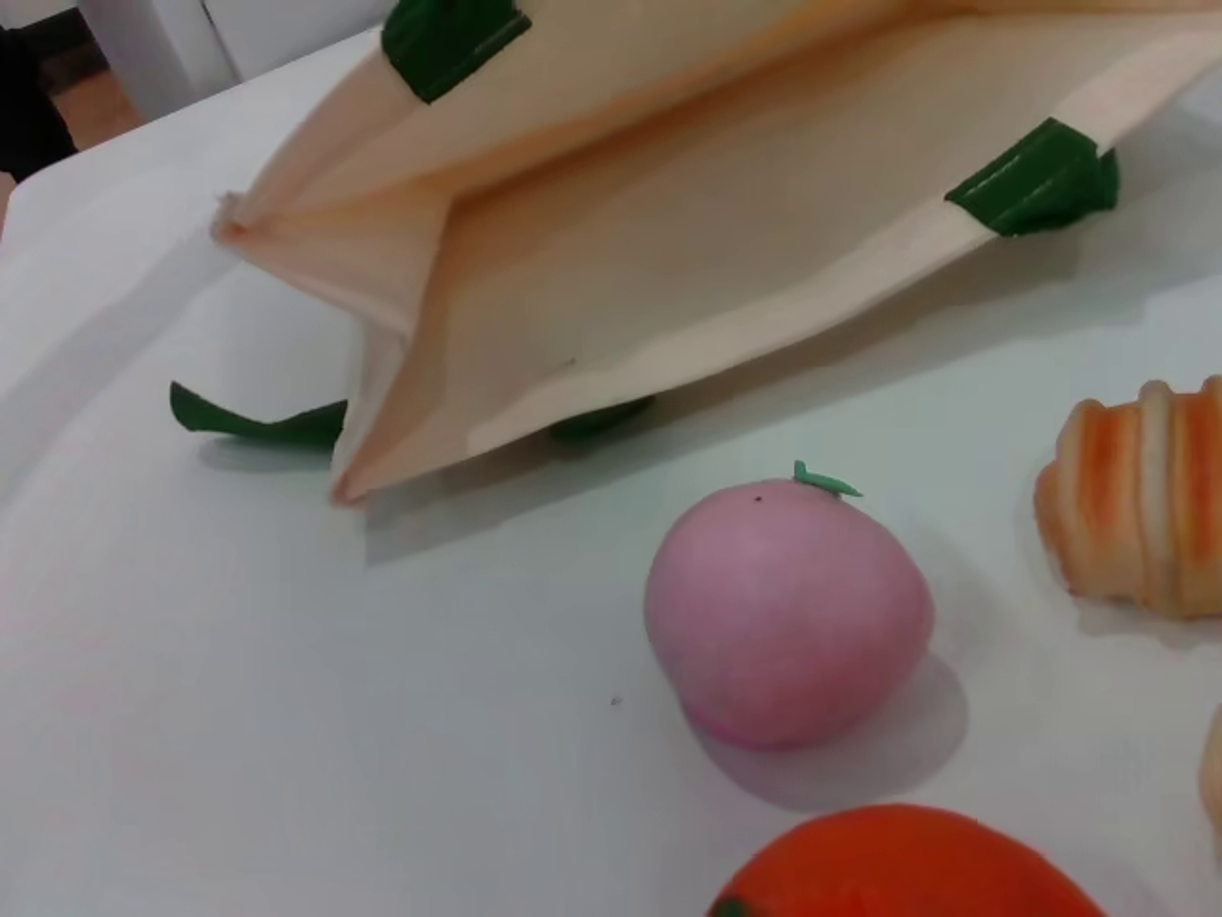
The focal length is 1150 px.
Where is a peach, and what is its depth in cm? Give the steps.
Pixel: (787, 608)
Edges: (723, 490), (848, 728)
Apparent span = sqrt((848 - 723)**2 + (728 - 490)**2) = 269 px
True span ~ 6.2 cm
Distance = focal length * true span / apparent span = 1150 * 6.2 / 269 = 26.5 cm
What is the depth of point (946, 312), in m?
0.386
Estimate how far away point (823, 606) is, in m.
0.254
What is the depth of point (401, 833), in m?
0.304
